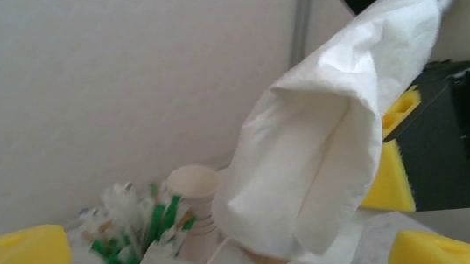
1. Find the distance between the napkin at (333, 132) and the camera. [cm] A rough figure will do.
roughly 13cm
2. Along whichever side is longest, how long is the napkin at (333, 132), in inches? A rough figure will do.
roughly 5in
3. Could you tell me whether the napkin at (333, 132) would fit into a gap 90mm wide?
yes
